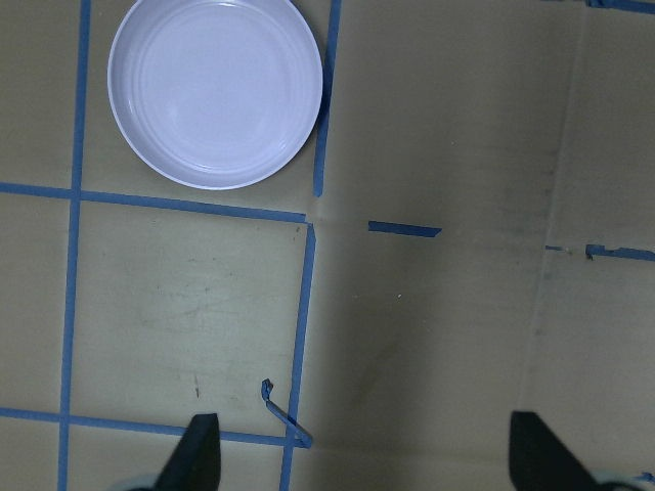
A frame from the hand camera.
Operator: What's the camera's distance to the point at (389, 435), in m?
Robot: Its depth is about 0.507 meters.
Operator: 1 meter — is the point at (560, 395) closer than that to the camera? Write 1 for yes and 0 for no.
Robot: 1
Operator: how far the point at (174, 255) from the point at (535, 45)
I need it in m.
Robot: ~0.414 meters
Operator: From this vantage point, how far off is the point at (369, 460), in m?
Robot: The point at (369, 460) sits about 0.510 meters away.
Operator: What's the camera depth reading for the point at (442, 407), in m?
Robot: Looks like 0.503 meters.
